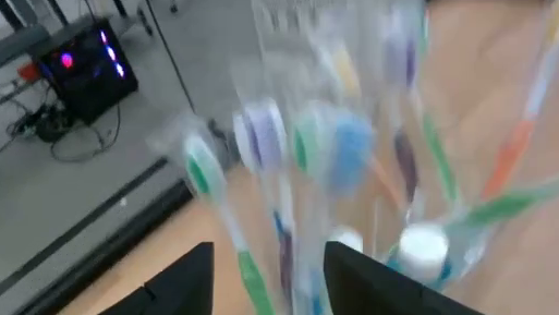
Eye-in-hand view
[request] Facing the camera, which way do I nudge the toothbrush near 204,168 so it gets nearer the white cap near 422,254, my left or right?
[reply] left
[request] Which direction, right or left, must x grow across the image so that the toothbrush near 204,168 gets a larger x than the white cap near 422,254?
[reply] left
